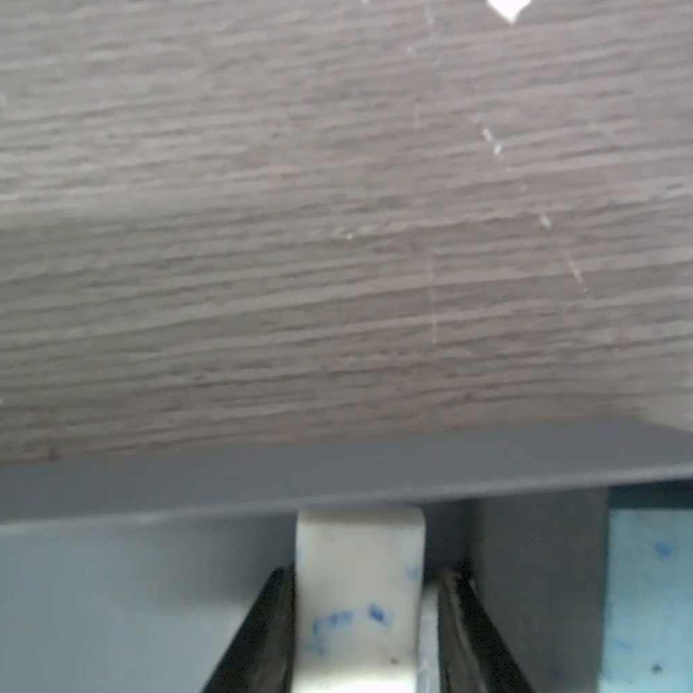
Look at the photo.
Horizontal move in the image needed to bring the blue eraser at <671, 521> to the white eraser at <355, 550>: left.
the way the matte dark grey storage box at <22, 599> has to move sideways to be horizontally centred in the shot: right.
